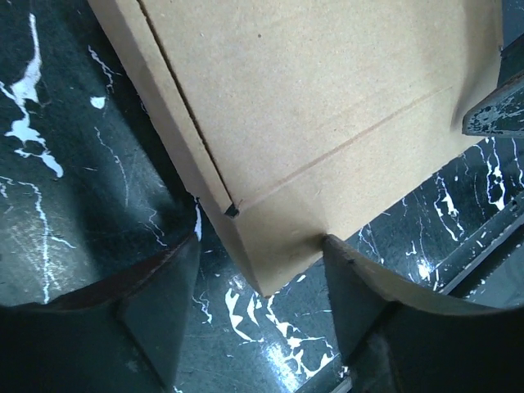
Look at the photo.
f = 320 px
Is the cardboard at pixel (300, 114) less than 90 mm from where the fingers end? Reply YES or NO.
YES
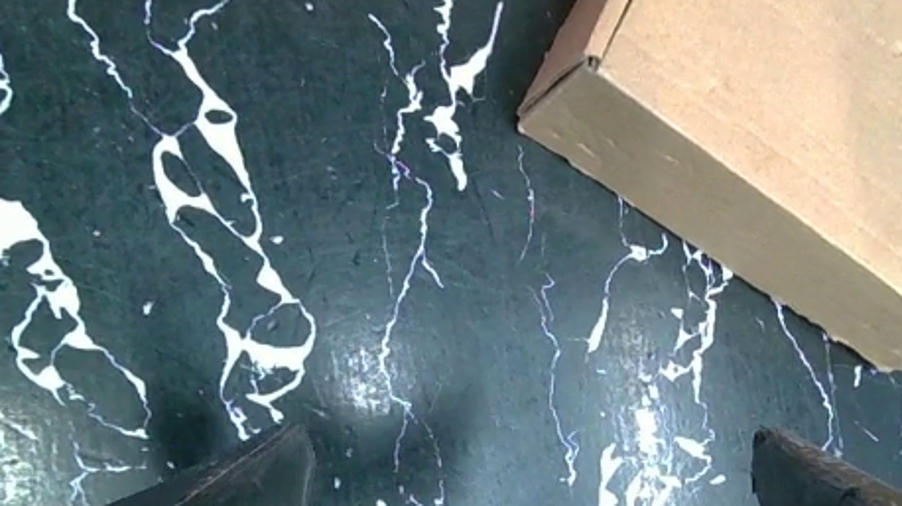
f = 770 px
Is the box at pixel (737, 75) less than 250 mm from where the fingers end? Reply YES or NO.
YES
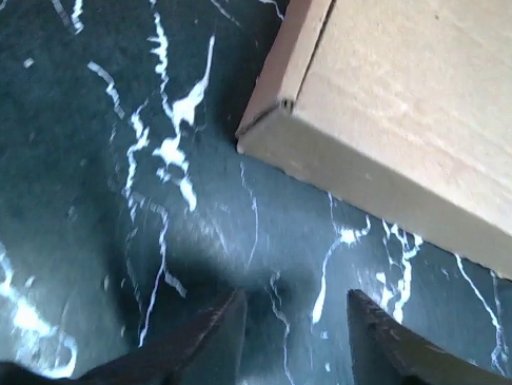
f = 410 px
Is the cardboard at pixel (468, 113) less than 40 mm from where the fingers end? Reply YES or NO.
NO
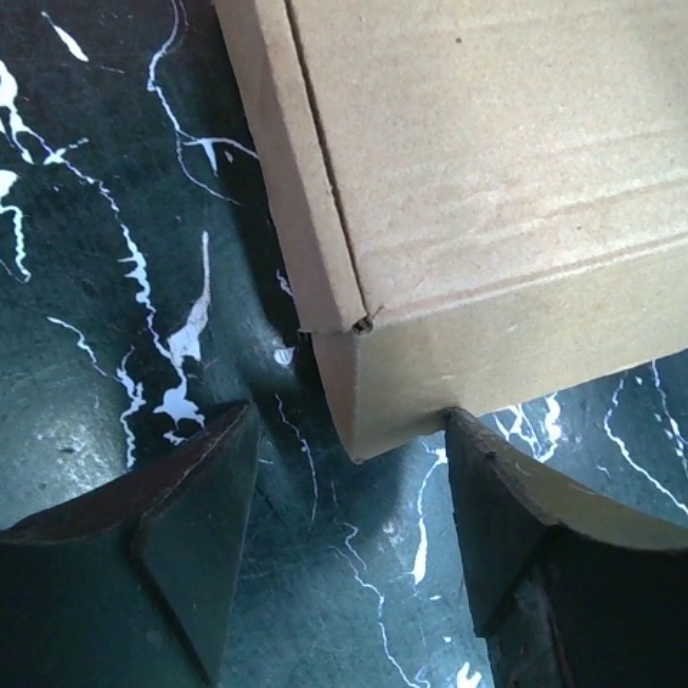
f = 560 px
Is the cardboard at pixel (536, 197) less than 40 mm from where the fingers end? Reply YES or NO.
NO
